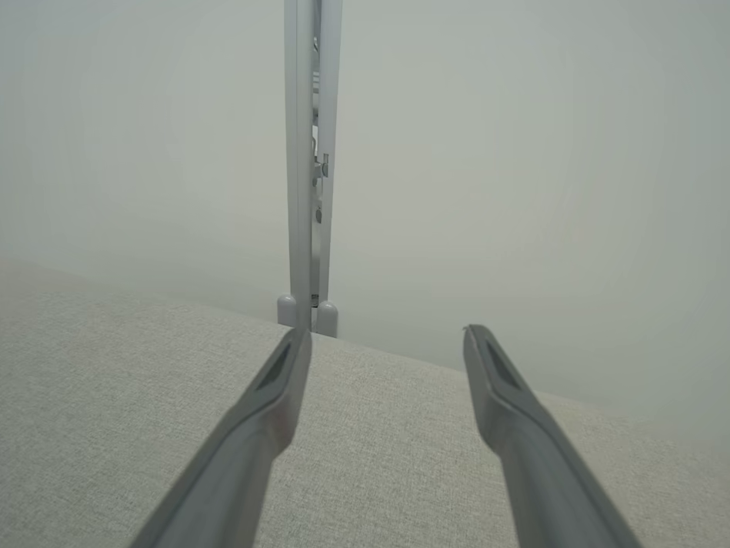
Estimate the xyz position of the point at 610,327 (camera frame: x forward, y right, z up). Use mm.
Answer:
(565, 378, -83)

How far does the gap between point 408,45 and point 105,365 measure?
0.500 m

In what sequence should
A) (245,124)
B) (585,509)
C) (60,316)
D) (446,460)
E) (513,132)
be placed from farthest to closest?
(245,124) → (513,132) → (60,316) → (446,460) → (585,509)

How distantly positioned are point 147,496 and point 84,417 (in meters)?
0.090

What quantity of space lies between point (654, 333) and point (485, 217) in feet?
1.014

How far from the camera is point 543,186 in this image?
0.513 meters

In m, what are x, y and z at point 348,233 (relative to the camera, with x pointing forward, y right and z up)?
(0.645, -0.028, 0.068)

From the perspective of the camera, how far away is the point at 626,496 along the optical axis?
0.879 ft

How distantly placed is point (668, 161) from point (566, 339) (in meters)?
0.294

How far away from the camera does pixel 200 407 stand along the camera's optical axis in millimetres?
298

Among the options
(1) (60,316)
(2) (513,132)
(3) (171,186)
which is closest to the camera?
(1) (60,316)

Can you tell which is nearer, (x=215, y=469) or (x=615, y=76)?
(x=215, y=469)

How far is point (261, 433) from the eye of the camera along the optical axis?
0.077m

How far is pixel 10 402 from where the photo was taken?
0.283 meters

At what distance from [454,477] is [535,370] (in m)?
0.438

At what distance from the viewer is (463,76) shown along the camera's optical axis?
488mm

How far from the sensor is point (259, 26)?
0.533m

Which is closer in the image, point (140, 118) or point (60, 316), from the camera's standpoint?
point (60, 316)

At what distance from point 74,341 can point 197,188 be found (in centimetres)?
39.4

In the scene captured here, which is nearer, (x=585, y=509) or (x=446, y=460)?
(x=585, y=509)

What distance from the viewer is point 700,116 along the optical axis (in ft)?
1.379

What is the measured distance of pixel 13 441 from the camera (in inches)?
10.02

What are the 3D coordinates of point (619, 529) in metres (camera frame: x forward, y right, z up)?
(0.052, 0.037, -0.037)
